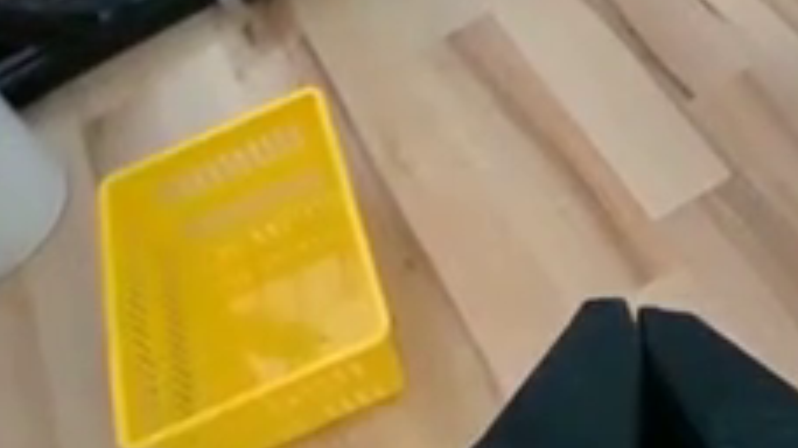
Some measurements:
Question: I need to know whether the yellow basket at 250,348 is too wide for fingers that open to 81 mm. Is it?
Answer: Yep.

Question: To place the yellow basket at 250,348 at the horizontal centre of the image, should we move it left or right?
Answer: Right.

